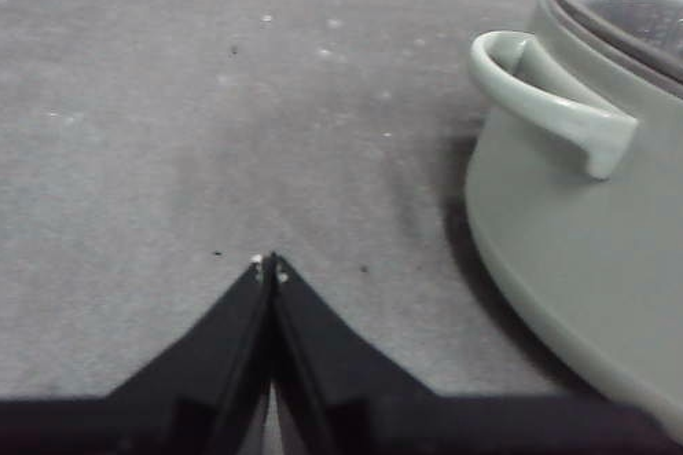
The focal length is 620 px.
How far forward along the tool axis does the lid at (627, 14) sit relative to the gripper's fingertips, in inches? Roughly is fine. 8 inches or so.
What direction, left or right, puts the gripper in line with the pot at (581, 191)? Right, no doubt.
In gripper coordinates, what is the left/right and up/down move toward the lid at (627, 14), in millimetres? Shift 179 millimetres right and 26 millimetres up.
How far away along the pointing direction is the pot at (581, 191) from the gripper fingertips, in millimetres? Roughly 92 millimetres.
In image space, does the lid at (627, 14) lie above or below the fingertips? The lid at (627, 14) appears above the fingertips in the image.
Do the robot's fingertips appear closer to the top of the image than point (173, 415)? Yes.
